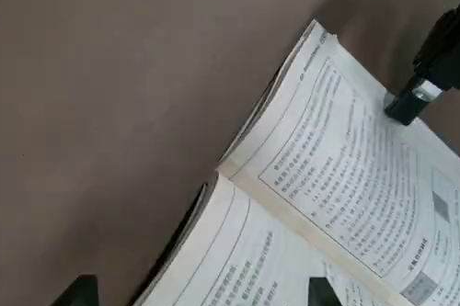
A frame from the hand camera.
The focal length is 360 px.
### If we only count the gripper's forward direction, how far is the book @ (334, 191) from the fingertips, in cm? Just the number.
8.7

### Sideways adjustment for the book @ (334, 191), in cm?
right by 8.0

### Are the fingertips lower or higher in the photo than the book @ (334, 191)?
lower

